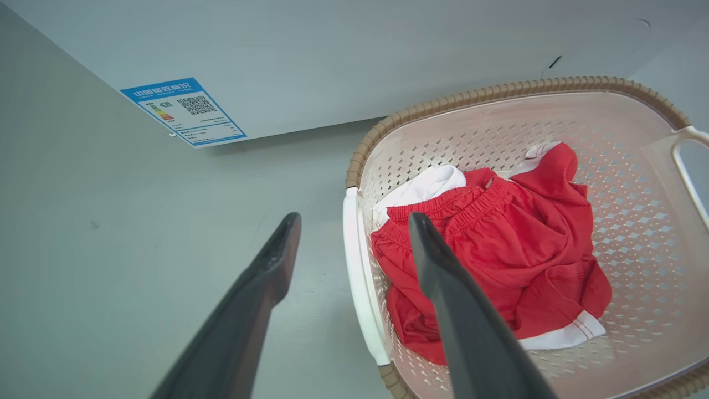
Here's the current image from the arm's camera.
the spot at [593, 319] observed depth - 23.1 centimetres
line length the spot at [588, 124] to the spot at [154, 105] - 43.3 centimetres
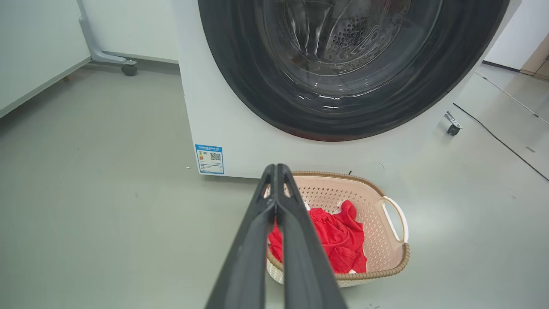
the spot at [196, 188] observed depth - 62.5 centimetres
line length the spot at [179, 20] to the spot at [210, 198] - 43.1 centimetres
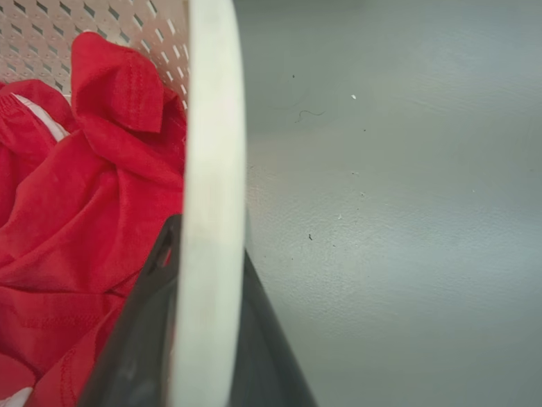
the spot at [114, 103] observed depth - 15.5 centimetres
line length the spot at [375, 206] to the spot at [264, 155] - 7.6 centimetres
